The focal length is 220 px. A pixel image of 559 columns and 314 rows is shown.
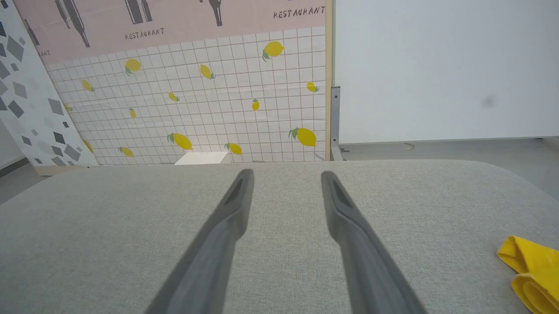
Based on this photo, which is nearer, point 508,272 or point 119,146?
point 508,272

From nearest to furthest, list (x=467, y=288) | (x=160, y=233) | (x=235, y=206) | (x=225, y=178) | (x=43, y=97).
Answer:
(x=235, y=206)
(x=467, y=288)
(x=160, y=233)
(x=225, y=178)
(x=43, y=97)

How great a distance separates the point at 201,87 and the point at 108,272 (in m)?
0.80

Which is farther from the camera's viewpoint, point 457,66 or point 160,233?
point 457,66

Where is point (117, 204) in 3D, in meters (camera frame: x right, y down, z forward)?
(-0.285, 0.087, 0.371)

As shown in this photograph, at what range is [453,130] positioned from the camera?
105.1 cm

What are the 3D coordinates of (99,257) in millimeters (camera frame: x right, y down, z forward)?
(-234, 133, 271)

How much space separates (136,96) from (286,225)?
1011 mm

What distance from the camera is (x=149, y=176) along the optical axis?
18.27 inches

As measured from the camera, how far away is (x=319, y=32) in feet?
2.51

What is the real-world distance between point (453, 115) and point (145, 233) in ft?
4.23

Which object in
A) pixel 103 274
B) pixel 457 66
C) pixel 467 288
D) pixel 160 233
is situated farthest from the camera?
pixel 457 66

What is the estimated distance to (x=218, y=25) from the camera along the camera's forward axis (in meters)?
0.79

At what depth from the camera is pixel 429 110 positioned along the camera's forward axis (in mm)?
1017

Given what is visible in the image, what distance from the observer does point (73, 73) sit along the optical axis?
0.94 m

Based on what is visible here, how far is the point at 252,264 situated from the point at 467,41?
1185 millimetres

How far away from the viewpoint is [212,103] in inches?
36.90

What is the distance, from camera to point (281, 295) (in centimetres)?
21.1

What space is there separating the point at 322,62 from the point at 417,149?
734mm

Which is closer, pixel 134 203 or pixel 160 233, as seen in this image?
pixel 160 233

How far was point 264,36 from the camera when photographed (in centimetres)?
79.1

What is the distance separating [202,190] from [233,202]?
1.063ft

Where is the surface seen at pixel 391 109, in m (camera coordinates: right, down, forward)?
(0.543, -0.224, 1.038)
